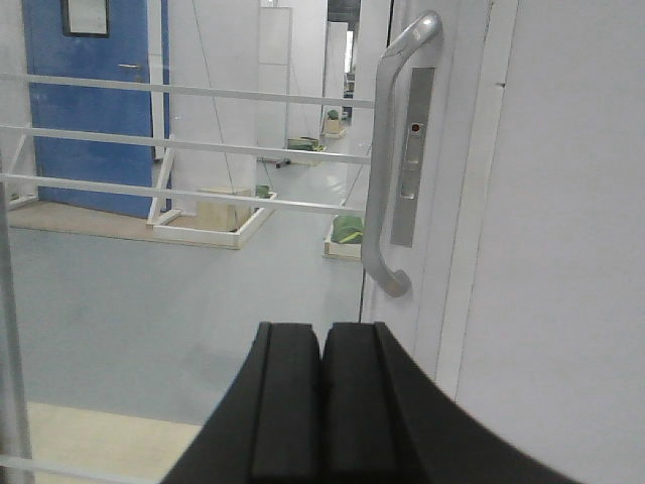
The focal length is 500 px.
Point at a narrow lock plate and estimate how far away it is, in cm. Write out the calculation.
Pixel: (411, 150)
Edge pixels: (400, 245), (423, 67)
Size in pixels = √((423 − 400)² + (245 − 67)²) = 179 px
Actual size ≈ 20.1 cm
Distance from the camera = focal length × actual size ÷ size in pixels = 500 × 20.1 ÷ 179 = 56.1 cm
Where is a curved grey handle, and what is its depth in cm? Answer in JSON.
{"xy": [388, 171], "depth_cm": 54.5}
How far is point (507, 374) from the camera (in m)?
0.64
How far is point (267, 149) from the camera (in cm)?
59.6
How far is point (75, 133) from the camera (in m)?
0.65
